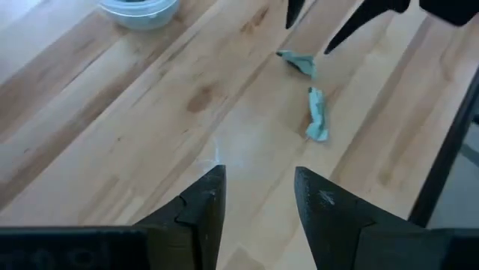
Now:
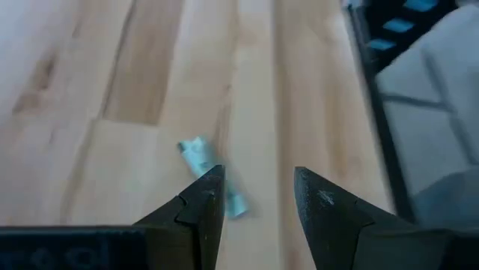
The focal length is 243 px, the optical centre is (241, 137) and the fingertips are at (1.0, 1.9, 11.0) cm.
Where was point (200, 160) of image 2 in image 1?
[317, 101]
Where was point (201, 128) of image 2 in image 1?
[325, 85]
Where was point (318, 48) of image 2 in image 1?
[433, 79]
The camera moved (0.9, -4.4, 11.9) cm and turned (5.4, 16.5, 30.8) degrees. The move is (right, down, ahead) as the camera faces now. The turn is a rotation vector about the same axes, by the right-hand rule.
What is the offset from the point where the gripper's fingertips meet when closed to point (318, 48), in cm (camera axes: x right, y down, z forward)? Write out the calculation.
Same point in image 1: (433, 79)
Lens distortion: small, but the parallax is too slight for a reliable depth
Depth by eye ≈ 25.7 cm
Right of the camera = (x - centre x) * depth / focal length = (318 - 241) * 25.7 / 243 = 8.1 cm
Down from the camera = (y - centre y) * depth / focal length = (48 - 137) * 25.7 / 243 = -9.4 cm
From the fingertips = (right, down, depth) - fingertips = (8.1, -9.4, 25.7) - (1.0, 1.9, 11.0) = (7.1, -11.3, 14.7) cm
Between the fingers? no
